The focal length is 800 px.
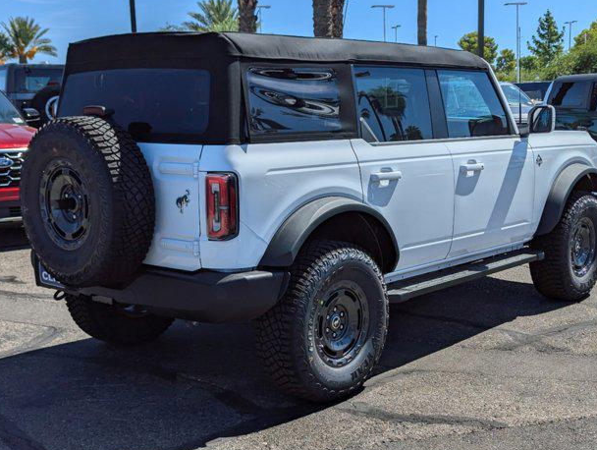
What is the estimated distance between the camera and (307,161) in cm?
410

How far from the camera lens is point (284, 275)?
3918 millimetres

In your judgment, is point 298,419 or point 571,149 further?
point 571,149

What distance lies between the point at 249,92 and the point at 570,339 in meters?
2.85

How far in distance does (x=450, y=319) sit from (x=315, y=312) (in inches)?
82.3

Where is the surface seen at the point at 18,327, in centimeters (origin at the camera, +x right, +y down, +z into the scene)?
(-202, 74, 575)

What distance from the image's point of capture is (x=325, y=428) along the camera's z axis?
3.91 meters

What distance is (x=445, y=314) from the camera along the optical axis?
600 cm

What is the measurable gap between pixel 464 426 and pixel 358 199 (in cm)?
131

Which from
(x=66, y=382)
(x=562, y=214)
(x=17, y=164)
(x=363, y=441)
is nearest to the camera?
(x=363, y=441)

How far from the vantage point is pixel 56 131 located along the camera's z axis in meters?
3.95

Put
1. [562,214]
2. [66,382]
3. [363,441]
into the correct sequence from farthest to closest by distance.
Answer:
[562,214]
[66,382]
[363,441]

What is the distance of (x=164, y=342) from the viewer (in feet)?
17.7

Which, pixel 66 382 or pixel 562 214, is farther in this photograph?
pixel 562 214

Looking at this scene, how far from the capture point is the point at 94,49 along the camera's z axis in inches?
181

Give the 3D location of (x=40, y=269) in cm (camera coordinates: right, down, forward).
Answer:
(-147, 25, 455)

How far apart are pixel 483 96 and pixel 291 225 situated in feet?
7.56

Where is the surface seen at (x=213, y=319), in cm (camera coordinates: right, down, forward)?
(-41, 46, 383)

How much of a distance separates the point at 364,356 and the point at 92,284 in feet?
4.90

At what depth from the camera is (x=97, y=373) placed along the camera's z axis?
4.76 metres

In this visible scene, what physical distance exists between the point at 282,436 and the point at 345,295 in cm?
87

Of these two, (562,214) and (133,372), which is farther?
(562,214)

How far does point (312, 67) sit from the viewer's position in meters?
4.35
